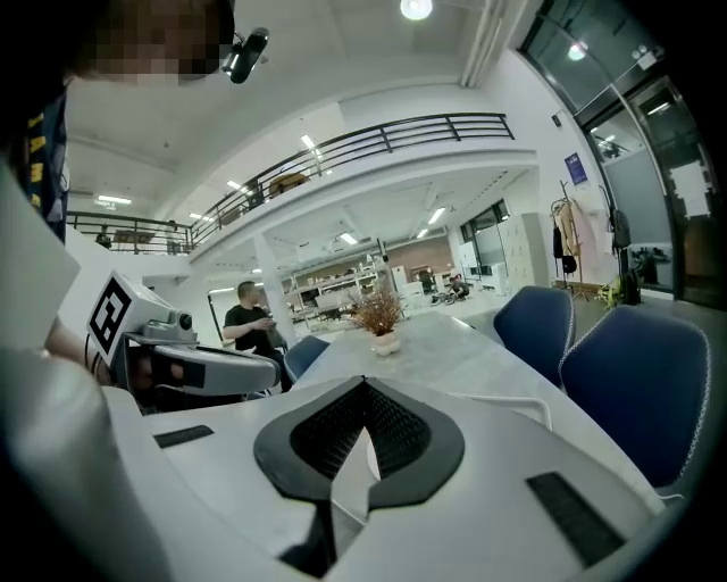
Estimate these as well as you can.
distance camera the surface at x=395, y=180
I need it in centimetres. 230
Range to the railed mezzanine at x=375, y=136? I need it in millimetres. 2403
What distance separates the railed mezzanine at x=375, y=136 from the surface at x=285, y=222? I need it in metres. 2.19
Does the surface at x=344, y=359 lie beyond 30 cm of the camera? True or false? True.
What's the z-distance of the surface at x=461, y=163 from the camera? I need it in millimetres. 2121
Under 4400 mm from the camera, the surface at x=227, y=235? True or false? True.
